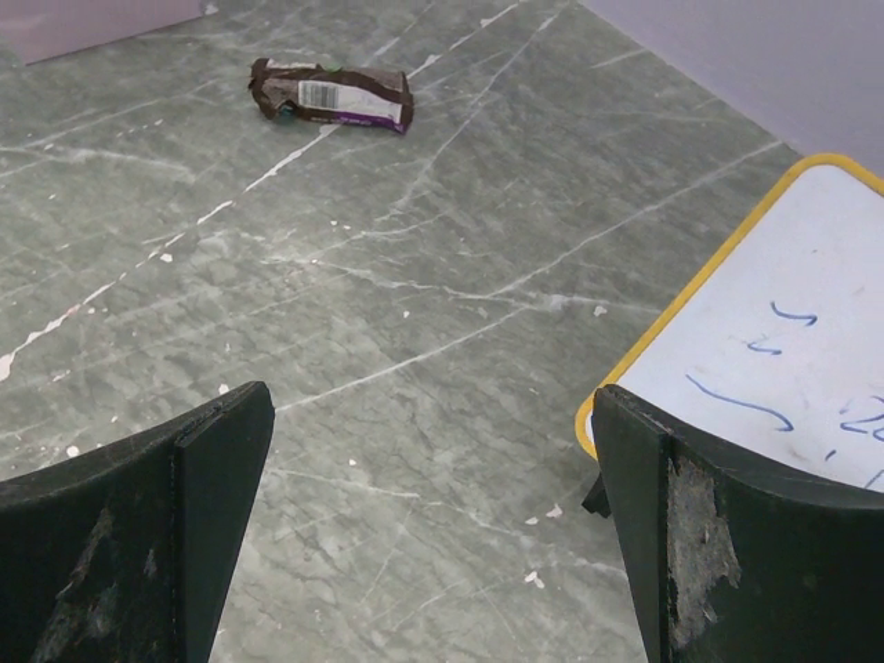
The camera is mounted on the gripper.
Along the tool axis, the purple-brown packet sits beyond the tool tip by 33.9 centimetres.
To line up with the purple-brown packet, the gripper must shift left.
